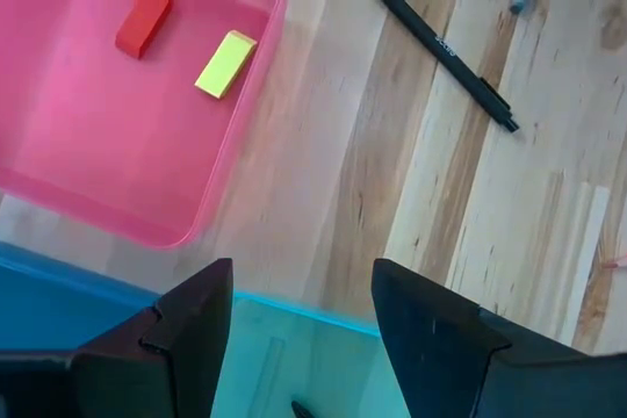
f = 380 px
### For someone opposite the camera, to bring the red eraser located at 137,22 closer to the yellow-green eraser located at 235,50, should I say move it to your right or left?
a) left
b) right
a

### Would a person facing the camera see the red eraser located at 137,22 to the left of the yellow-green eraser located at 235,50?
a) yes
b) no
b

